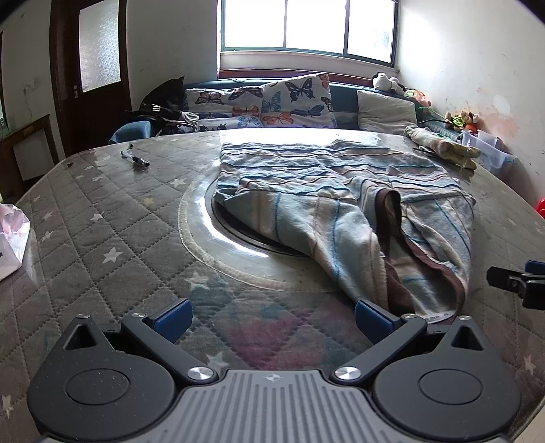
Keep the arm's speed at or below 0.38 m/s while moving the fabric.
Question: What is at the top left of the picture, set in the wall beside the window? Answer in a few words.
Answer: A dark brown door

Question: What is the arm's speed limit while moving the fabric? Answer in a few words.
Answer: 0.38 m/s

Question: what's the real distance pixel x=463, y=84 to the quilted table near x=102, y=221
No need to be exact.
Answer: 262 centimetres

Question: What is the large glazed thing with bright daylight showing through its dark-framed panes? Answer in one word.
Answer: Window

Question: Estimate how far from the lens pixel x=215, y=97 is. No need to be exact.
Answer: 163 centimetres

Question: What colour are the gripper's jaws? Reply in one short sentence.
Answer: The gripper's jaws are black.

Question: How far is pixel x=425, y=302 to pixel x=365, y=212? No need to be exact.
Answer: 13 centimetres

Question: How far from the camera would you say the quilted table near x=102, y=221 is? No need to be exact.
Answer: 28 centimetres

